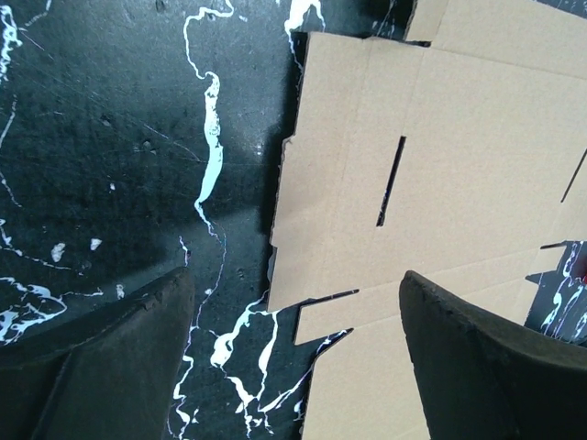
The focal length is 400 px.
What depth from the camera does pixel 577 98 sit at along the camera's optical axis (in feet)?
0.840

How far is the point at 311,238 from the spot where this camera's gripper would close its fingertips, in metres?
0.044

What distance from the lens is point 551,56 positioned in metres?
0.224

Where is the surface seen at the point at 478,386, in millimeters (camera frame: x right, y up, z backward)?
(38, -35, -81)

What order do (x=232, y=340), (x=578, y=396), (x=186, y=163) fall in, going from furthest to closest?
(x=232, y=340), (x=186, y=163), (x=578, y=396)

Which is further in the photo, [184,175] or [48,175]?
[184,175]

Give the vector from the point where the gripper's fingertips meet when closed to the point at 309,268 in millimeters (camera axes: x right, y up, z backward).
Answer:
(8, -5, -50)

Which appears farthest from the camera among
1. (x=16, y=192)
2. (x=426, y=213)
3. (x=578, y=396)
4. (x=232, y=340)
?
(x=426, y=213)

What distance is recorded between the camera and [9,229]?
0.128 metres

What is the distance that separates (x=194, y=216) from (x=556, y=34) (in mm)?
220

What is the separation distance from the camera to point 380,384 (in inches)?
11.29

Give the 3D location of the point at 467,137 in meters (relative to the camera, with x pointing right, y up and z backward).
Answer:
(0.096, 0.045, -0.218)

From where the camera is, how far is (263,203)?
17.2 cm

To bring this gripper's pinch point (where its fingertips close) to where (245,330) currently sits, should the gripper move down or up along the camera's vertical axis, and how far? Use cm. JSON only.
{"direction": "down", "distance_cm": 3.6}

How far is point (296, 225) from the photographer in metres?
0.182

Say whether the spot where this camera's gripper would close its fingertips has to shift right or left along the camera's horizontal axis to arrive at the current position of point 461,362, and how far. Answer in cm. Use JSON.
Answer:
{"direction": "right", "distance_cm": 3.8}

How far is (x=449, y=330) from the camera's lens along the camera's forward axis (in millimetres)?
95

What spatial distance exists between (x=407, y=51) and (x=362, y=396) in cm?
22.8

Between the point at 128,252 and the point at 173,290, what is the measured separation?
38 millimetres

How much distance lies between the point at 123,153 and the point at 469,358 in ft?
0.394

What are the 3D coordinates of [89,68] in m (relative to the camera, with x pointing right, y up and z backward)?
(-0.061, 0.046, -0.120)

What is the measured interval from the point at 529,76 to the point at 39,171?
245 mm

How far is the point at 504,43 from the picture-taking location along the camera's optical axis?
0.200 meters

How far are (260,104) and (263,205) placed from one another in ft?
0.141

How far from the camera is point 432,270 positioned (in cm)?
25.9

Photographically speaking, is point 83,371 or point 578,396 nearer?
point 578,396

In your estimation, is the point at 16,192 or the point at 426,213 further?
the point at 426,213
